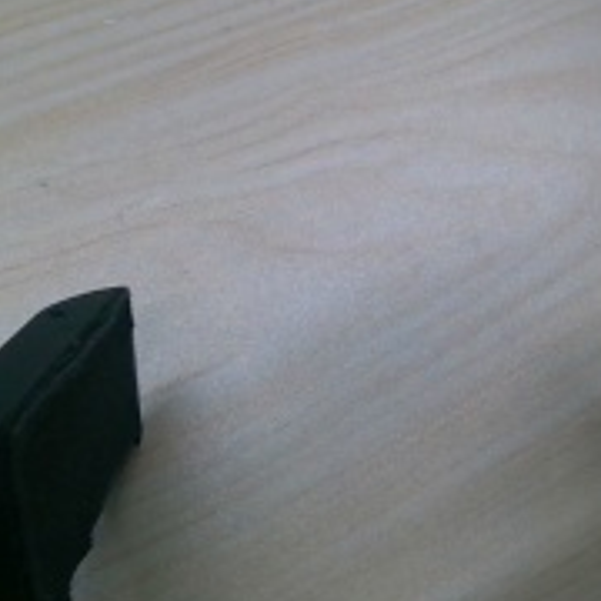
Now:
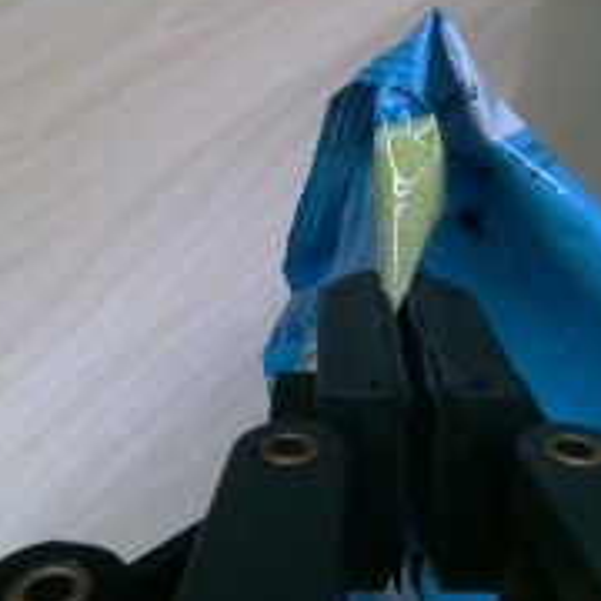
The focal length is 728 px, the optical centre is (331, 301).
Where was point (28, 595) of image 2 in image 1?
on the gripper
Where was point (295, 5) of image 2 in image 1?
out of view
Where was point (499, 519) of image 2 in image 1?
on the gripper
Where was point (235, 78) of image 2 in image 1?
out of view
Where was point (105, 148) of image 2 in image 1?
out of view
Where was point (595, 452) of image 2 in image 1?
on the gripper
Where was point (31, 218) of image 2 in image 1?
out of view
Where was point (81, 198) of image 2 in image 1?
out of view
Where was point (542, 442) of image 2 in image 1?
on the gripper
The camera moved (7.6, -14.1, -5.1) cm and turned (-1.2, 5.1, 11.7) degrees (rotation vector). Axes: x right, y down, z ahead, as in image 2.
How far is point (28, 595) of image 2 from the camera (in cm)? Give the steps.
Same point in image 1: it moves with the camera, so can't triangulate
Depth: about 6.0 cm
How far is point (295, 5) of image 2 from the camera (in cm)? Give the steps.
Same point in image 1: out of view, so can't triangulate
Depth: about 29.3 cm
